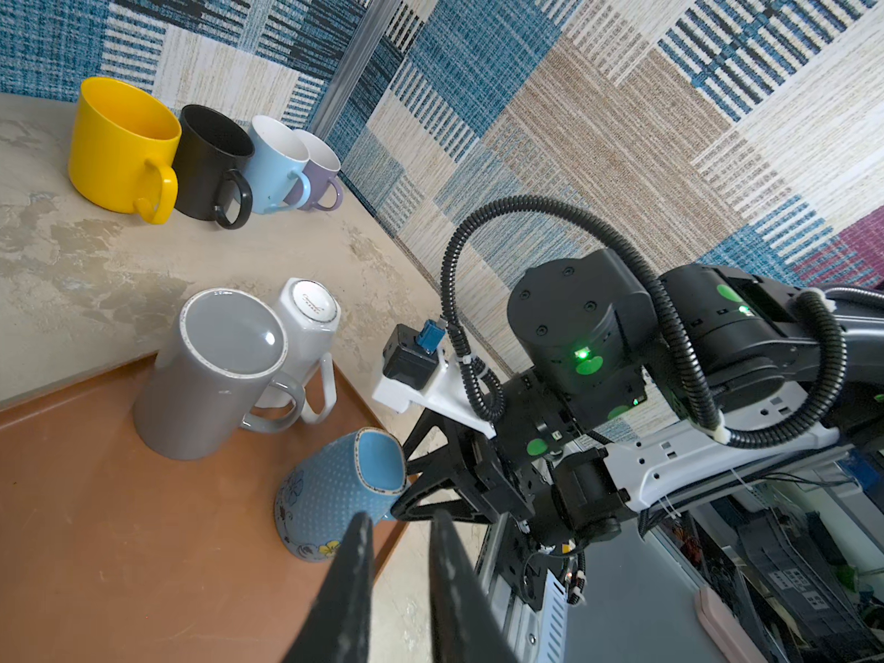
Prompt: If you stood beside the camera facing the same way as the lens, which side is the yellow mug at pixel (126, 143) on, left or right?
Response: Left

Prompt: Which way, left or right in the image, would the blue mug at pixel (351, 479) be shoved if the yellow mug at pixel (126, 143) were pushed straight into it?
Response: Right

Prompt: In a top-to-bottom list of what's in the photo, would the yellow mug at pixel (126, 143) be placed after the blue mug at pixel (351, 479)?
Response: No

